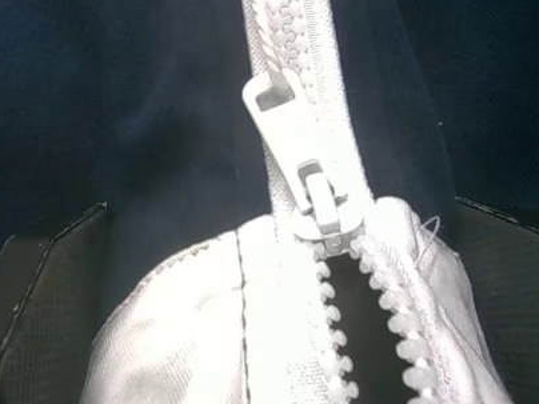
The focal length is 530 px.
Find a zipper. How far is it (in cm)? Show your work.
Location: (295, 103)
Opposite edges: (271, 193), (362, 169)
Size in the image = √((362 - 271)² + (193 - 169)²) = 94 px
Real size ≈ 1.6 cm
Distance from the camera = focal length × real size / size in the image = 530 × 1.6 / 94 = 9.0 cm
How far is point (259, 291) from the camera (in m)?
0.078
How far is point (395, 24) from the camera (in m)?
0.100
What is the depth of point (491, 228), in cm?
8.4
